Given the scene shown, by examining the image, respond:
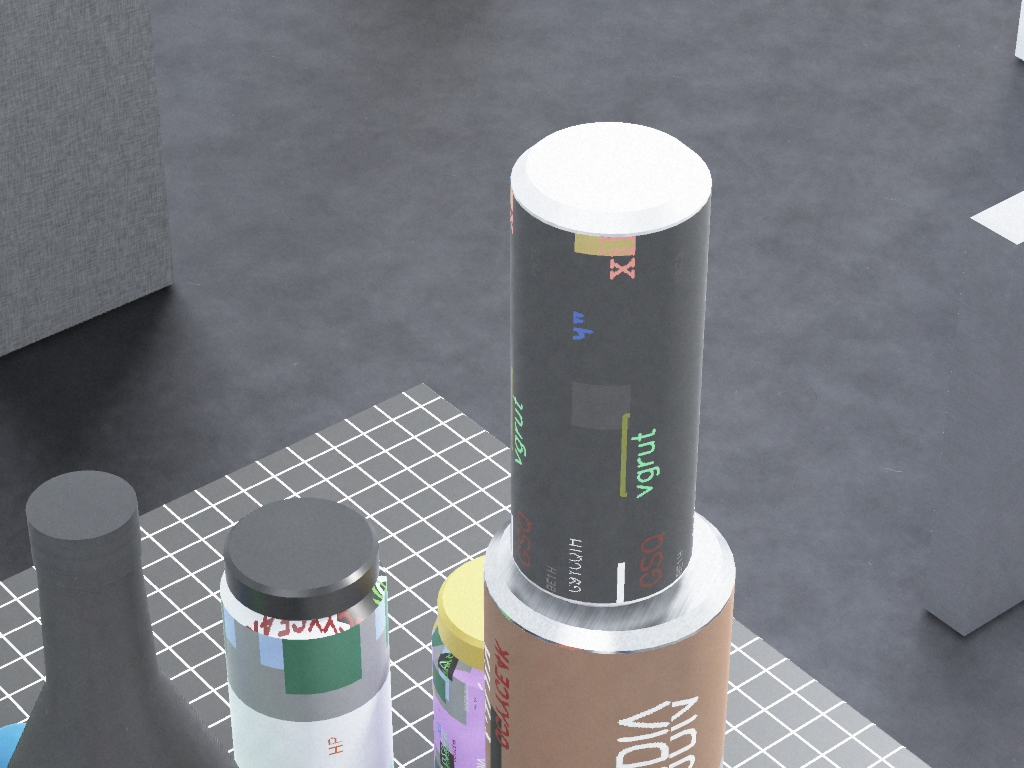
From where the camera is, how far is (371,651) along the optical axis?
98.3 cm

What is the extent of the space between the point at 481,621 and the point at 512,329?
0.933ft

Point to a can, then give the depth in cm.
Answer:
(606,360), 70.0 cm

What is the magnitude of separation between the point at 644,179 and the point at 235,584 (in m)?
0.332

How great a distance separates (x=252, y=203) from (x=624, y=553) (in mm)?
2327

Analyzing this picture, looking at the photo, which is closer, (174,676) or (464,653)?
(464,653)

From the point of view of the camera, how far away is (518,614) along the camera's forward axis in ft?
2.487

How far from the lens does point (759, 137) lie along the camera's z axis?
314.7cm

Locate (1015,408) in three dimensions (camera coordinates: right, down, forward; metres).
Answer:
(0.437, 0.021, 2.295)

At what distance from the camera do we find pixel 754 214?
301.1cm

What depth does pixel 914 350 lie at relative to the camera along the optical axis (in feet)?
9.177

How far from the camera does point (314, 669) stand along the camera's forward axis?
0.971m

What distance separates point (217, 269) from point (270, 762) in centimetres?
195.0

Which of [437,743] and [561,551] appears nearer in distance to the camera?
[561,551]

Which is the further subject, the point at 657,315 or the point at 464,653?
the point at 464,653

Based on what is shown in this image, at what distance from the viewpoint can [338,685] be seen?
98.0 cm

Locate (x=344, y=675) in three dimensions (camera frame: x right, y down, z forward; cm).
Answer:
(-6.2, 10.8, 97.9)

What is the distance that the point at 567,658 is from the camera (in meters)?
0.752
